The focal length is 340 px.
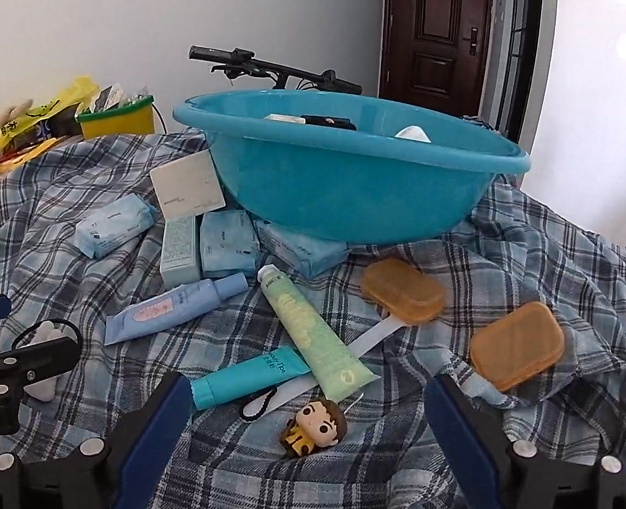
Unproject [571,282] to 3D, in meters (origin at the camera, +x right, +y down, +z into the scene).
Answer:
(0.245, 0.020, 0.257)

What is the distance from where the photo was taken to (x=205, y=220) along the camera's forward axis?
0.984 ft

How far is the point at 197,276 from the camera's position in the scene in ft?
0.816

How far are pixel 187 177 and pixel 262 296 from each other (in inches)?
5.39

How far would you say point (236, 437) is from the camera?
165mm

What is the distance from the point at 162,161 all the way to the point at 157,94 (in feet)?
2.410

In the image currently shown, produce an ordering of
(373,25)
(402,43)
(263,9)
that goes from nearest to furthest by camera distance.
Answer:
(263,9) → (373,25) → (402,43)

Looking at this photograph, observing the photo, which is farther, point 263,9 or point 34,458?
point 263,9

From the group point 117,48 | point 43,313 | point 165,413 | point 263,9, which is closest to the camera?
point 165,413

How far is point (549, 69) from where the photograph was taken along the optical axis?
1014 millimetres

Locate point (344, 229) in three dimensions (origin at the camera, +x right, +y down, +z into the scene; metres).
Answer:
(0.024, -0.019, 0.259)

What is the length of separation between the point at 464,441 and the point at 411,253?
19.9 cm

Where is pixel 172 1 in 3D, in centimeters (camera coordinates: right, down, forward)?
(-45.0, -85.5, 84.2)

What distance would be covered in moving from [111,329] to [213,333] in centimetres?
7.9

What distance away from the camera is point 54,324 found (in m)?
0.216

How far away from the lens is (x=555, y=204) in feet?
4.304

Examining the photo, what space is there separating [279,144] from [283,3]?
1755 mm

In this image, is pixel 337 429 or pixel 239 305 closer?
pixel 337 429

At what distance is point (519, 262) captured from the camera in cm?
26.2

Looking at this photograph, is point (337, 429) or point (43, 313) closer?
point (337, 429)

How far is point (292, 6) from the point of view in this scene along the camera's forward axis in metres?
1.534

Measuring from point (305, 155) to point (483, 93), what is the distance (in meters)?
3.990

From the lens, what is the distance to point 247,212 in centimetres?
32.1
